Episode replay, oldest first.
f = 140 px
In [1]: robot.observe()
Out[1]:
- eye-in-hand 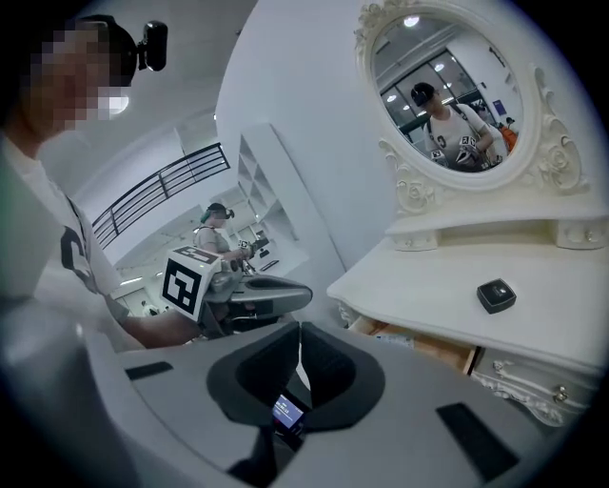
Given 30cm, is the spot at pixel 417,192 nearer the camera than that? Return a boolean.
false
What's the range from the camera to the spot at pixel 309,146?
80.9cm
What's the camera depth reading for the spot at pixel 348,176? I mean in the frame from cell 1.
71.2cm
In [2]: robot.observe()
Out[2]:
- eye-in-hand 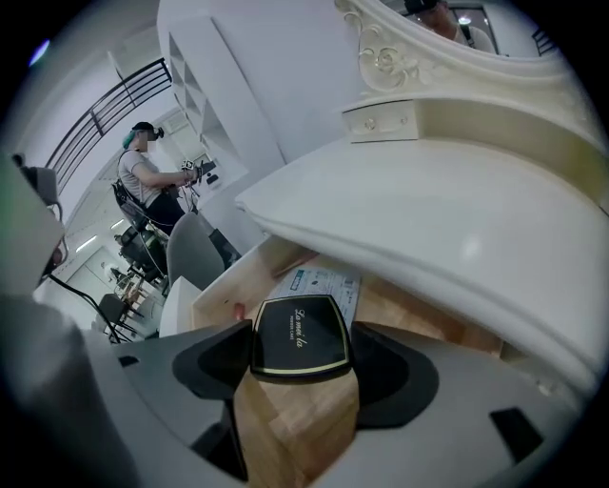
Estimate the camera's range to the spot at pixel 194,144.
205.7cm
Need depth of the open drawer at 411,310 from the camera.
15.1cm
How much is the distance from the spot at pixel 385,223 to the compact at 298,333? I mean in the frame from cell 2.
9.7cm
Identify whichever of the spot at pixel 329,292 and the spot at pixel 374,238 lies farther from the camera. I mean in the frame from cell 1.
the spot at pixel 374,238
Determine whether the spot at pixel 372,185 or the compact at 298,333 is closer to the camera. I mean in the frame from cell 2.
the compact at 298,333
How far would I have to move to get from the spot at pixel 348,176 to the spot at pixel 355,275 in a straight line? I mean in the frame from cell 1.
53.3cm
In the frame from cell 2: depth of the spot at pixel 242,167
87.7cm
